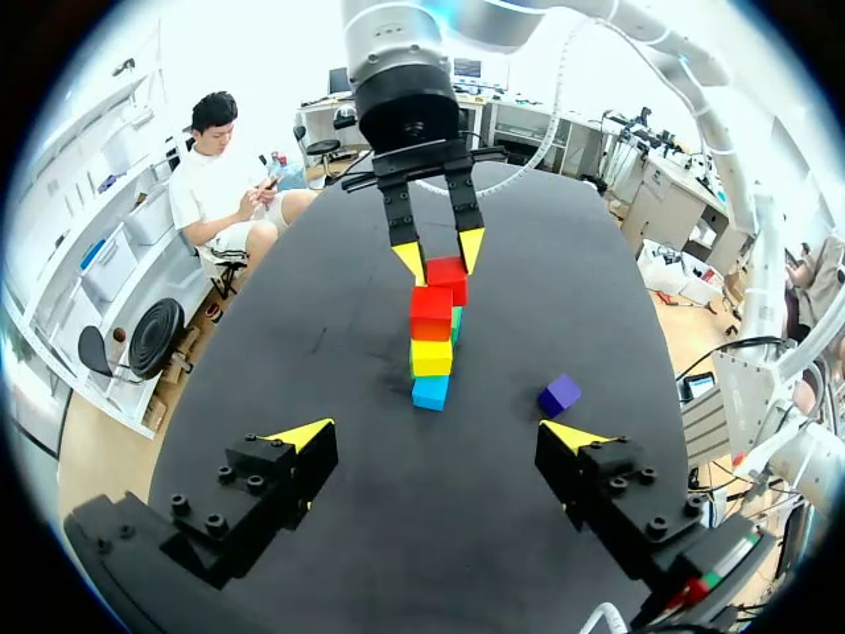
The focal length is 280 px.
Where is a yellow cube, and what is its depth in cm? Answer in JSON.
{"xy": [429, 355], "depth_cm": 21.4}
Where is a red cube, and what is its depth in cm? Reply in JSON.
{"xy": [429, 303], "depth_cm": 20.6}
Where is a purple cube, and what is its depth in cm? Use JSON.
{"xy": [559, 396], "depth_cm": 25.4}
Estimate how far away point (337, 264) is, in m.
0.401
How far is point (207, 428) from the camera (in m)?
0.235
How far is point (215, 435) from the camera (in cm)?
23.2
